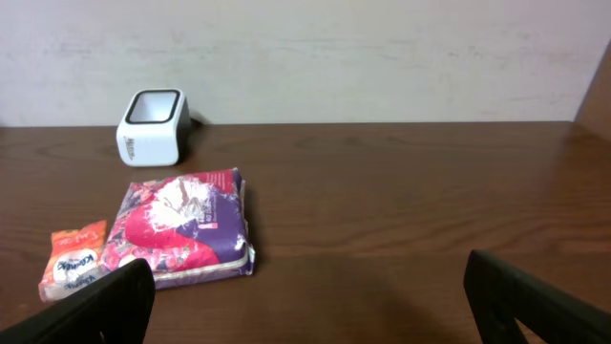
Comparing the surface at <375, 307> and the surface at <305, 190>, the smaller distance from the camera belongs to the surface at <375, 307>.
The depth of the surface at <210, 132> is 58.5 centimeters.
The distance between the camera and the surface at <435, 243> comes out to 33.7 centimeters.
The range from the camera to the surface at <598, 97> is 54.7 centimeters.
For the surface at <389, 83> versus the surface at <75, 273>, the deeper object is the surface at <389, 83>.
